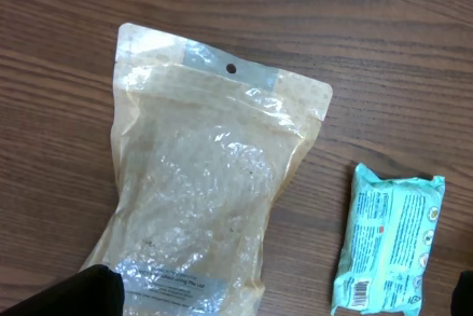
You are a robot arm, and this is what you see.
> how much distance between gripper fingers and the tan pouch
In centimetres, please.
The gap is 17.5 cm.
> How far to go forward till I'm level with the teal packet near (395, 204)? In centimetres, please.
Roughly 16.2 cm ahead of the tips.
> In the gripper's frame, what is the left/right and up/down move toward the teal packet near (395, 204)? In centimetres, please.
In gripper coordinates, pointing the fingers straight at the teal packet near (395, 204) calls for a shift of 8.9 cm to the right and 7.8 cm down.
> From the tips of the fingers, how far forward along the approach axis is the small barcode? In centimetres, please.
Roughly 13.9 cm ahead of the tips.
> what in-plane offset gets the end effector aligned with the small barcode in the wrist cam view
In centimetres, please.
Correction is 6.4 cm to the right and 15.7 cm down.
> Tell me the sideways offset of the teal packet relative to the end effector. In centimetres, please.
8.9 cm to the right, approximately.
